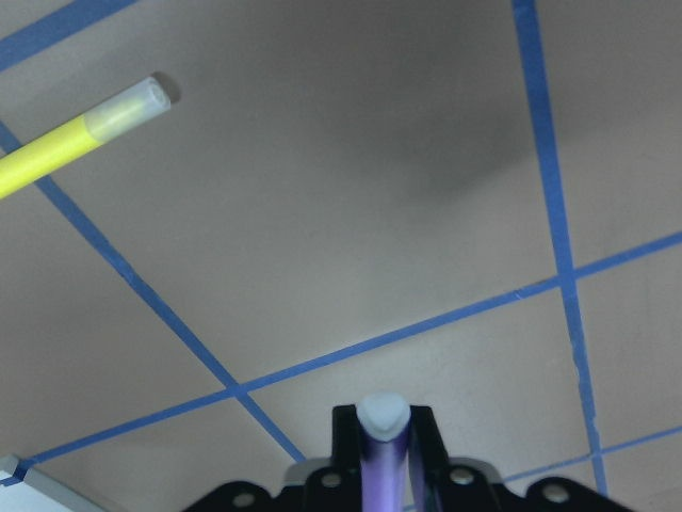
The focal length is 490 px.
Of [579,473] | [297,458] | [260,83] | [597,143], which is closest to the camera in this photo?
[260,83]

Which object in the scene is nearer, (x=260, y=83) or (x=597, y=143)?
(x=260, y=83)

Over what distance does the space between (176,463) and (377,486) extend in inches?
12.23

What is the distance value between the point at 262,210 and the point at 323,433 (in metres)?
0.215

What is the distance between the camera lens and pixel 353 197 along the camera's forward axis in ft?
0.877

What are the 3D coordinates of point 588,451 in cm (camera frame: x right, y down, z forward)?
(22.5, 17.8, 45.3)

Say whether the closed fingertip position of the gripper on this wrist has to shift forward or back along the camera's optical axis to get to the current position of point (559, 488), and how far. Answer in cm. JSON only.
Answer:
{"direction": "back", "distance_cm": 5.5}

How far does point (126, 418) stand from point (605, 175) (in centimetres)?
35.9

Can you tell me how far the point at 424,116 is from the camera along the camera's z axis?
0.242 meters

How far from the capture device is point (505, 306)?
12.91 inches

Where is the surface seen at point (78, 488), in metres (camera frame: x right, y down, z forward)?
(-0.225, 0.195, 0.418)

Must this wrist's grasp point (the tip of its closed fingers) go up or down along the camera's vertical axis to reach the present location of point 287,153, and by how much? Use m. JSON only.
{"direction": "up", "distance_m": 0.110}

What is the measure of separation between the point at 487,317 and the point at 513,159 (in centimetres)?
11.7

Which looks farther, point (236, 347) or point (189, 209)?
point (236, 347)

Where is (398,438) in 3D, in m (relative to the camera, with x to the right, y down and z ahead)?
(0.015, 0.052, 0.141)

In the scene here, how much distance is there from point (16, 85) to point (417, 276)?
8.93 inches

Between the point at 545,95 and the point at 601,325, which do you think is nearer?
the point at 545,95

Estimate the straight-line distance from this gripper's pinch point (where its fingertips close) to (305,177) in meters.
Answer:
0.142

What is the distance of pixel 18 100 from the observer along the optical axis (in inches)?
8.69

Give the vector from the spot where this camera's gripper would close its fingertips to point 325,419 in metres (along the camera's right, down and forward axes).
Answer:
(-0.027, 0.070, 0.228)

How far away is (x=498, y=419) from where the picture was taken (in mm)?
408

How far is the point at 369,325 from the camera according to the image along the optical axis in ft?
1.078

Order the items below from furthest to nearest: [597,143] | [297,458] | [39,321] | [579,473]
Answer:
[579,473] > [297,458] > [39,321] > [597,143]

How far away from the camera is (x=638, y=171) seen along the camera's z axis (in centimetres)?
27.1

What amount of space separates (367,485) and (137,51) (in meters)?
0.196

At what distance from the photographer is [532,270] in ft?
1.017

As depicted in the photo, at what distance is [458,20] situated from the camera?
215 mm
